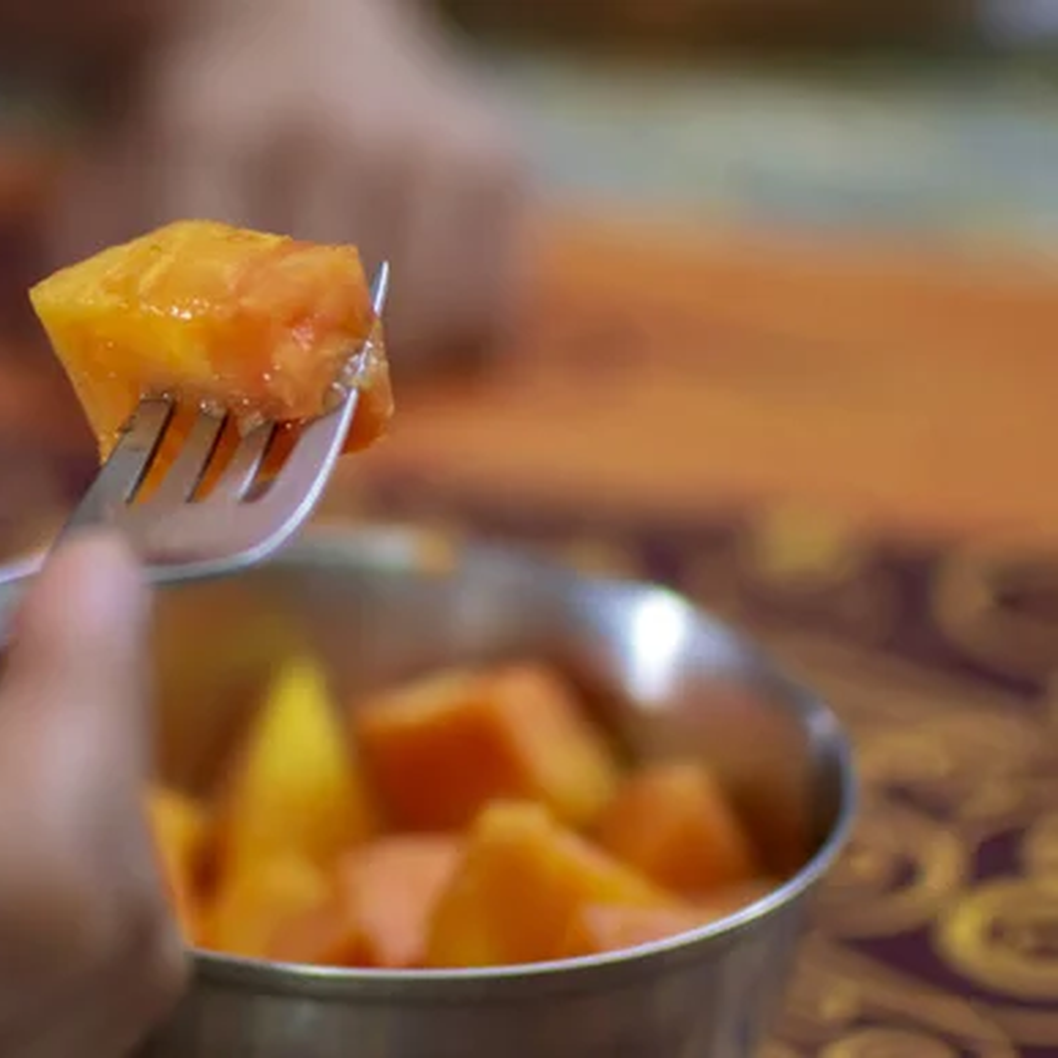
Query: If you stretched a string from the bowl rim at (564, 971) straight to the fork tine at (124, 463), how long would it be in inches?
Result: About 2.3 in, straight-line.
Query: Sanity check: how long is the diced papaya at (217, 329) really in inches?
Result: Around 1.2 in, longest side.
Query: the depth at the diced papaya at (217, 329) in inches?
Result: Around 10.5 in.
